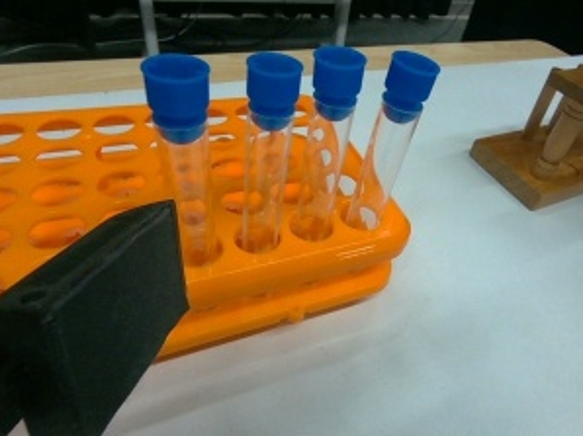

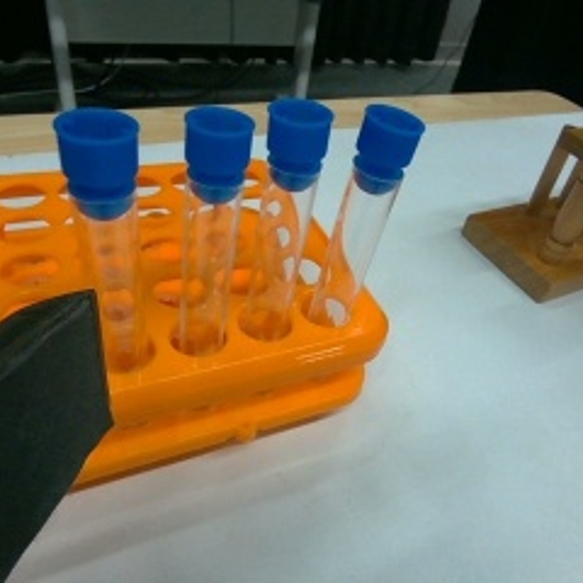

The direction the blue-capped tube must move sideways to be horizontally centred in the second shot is left.
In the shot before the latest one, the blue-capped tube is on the right.
